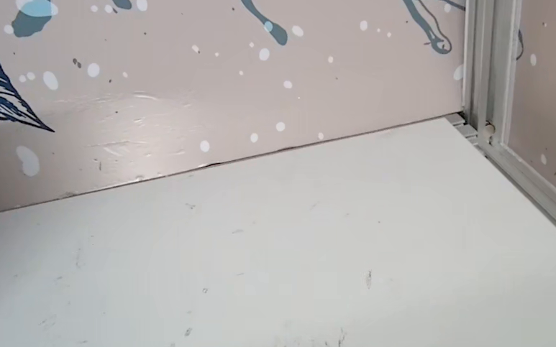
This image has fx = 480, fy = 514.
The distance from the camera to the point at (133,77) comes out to 0.490 meters.
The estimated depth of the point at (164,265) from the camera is 0.357 meters.
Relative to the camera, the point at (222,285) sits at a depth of 0.328 meters.
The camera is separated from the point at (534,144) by 0.465 meters.
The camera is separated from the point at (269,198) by 0.413 meters.
